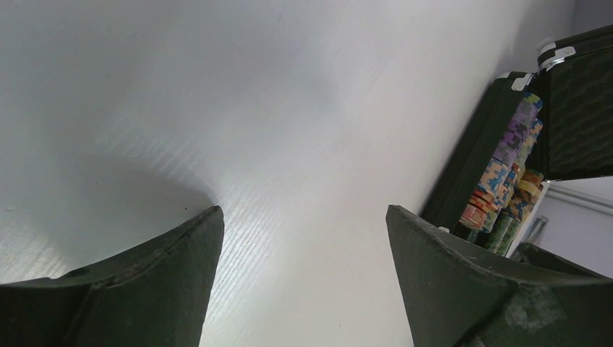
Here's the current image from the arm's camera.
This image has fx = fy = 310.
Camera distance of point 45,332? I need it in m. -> 0.053 m
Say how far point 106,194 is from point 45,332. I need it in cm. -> 7.3 cm
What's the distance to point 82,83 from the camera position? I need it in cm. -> 10.0 cm
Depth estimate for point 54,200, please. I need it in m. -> 0.105 m
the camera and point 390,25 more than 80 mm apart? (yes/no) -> yes
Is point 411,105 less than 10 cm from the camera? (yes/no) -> no
